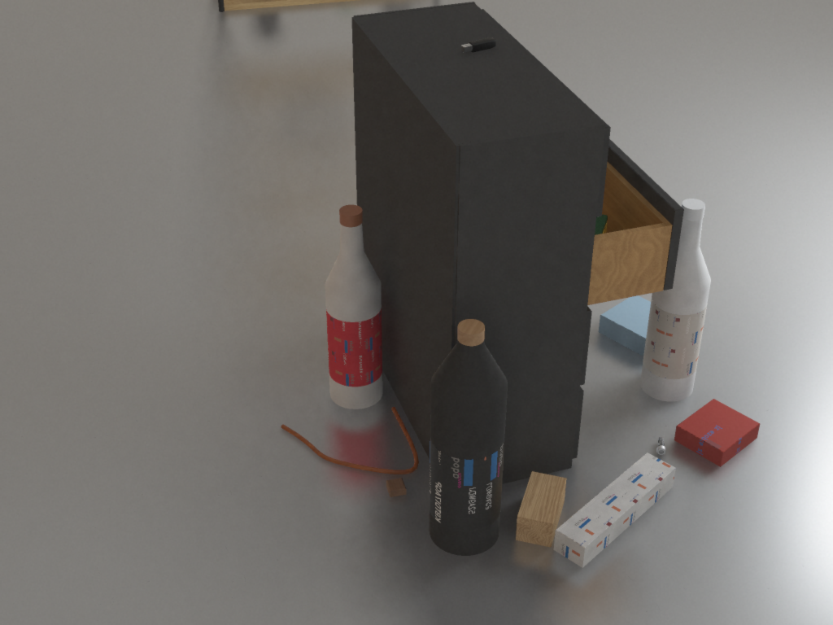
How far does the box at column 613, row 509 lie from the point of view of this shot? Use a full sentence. The camera sees the box at column 613, row 509 at a depth of 1.50 m.
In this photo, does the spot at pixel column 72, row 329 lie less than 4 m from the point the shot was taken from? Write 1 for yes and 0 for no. 1
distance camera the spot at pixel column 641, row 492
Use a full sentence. The range from the camera to the spot at pixel column 641, row 492 is 1.53 m.
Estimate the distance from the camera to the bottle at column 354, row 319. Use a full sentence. Looking through the camera, the bottle at column 354, row 319 is about 1.63 m away.
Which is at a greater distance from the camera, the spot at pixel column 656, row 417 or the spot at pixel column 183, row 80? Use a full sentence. Measured from the camera, the farther of the spot at pixel column 656, row 417 and the spot at pixel column 183, row 80 is the spot at pixel column 183, row 80.
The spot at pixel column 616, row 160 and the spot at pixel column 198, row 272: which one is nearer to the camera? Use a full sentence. Of the spot at pixel column 616, row 160 and the spot at pixel column 198, row 272, the camera is closer to the spot at pixel column 616, row 160.
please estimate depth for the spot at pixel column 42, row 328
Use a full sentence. Seen from the camera, the spot at pixel column 42, row 328 lies at a depth of 1.88 m.
